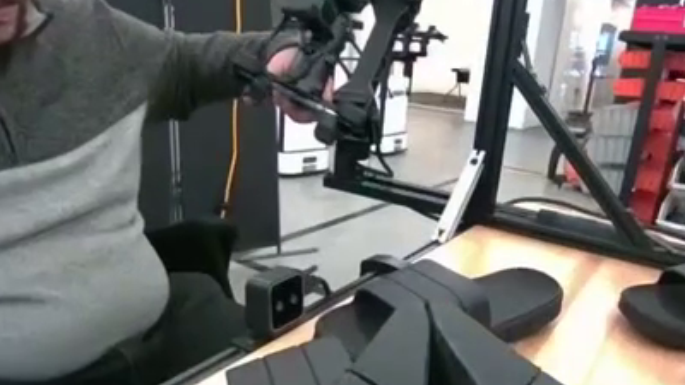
(1) How much further from the camera does the point at (264, 5) appear to be than the point at (189, 327)?
Solution: 5.2 feet
(2) How much further from the camera does the point at (278, 248) appear to be than the point at (211, 24)?
Solution: 1.5 feet
(3) Find the distance between the point at (622, 57) and the camera.
Solution: 7.7 feet
(4) Depth reading at the point at (158, 189)?
Solution: 7.6 feet
(5) Let me know the depth of the point at (526, 219).
Solution: 2.4 feet
(6) How far off is the point at (158, 189) from the point at (264, 5)?
Solution: 2.9 feet
